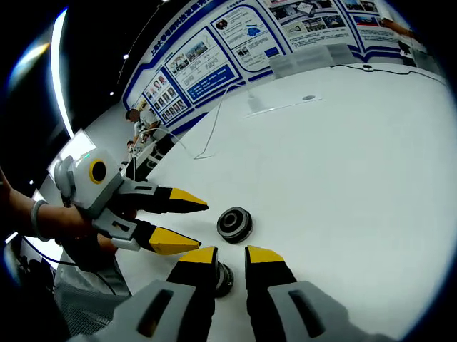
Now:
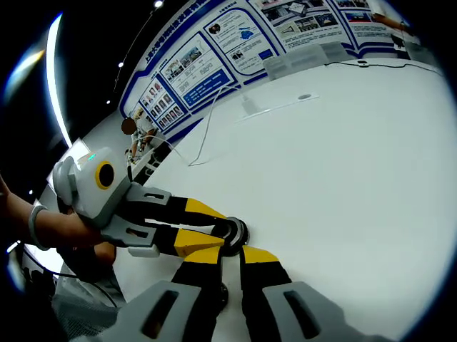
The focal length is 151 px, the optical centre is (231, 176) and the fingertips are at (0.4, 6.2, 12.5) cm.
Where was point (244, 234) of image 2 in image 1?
[248, 223]
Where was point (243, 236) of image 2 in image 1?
[247, 225]
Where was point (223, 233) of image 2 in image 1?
[229, 221]
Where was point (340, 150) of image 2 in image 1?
[340, 150]
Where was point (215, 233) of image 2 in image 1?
[221, 221]
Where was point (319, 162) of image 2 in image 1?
[320, 160]
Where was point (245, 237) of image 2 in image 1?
[250, 226]
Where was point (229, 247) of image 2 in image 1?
[234, 235]
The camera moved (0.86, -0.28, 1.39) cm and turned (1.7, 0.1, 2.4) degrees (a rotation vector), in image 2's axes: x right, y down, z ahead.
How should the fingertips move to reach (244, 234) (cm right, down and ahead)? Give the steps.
In image 1: (248, 223)
Lens distortion: small
Without the rotation = (248, 223) rotated by (-1.7, -0.1, -2.4) degrees = (250, 227)
Disparity in y = 227 - 234 = -7 px, too small to triangulate
Depth by eye ≈ 14.5 cm
Right of the camera ≈ 1.3 cm
Down from the camera ≈ 6.0 cm
Offset = (right, down, depth) - fingertips = (1.3, 6.0, 14.5) - (0.4, 6.2, 12.5) = (0.9, -0.2, 2.0) cm
Between the fingers? no
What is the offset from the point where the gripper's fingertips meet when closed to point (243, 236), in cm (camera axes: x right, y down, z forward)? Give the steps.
In image 1: (247, 225)
Lens distortion: small
Without the rotation = (247, 225) rotated by (-1.7, -0.1, -2.4) degrees = (249, 229)
Disparity in y = 229 - 236 = -7 px, too small to triangulate
Depth by eye ≈ 14.2 cm
Right of the camera ≈ 1.2 cm
Down from the camera ≈ 6.1 cm
Offset = (right, down, depth) - fingertips = (1.2, 6.1, 14.2) - (0.4, 6.2, 12.5) = (0.8, -0.1, 1.7) cm
Between the fingers? no
